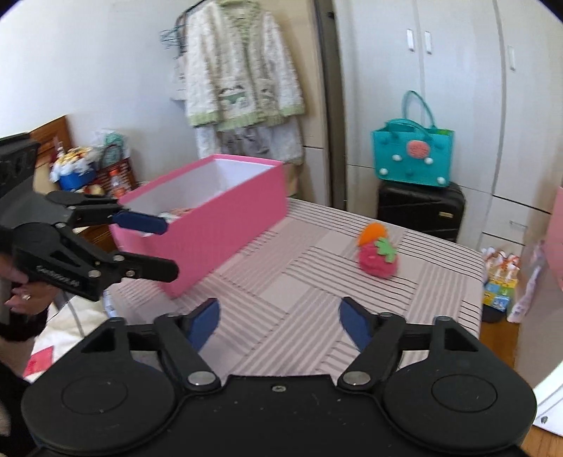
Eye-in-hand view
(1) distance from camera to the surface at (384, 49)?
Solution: Roughly 76.8 cm
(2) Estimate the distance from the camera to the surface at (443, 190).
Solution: Roughly 81.8 cm
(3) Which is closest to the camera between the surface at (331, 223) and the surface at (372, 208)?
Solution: The surface at (331, 223)
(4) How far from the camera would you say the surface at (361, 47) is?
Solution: Roughly 81.2 cm
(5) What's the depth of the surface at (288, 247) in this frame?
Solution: Roughly 42.9 cm
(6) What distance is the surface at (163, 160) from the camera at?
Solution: Roughly 147.2 cm
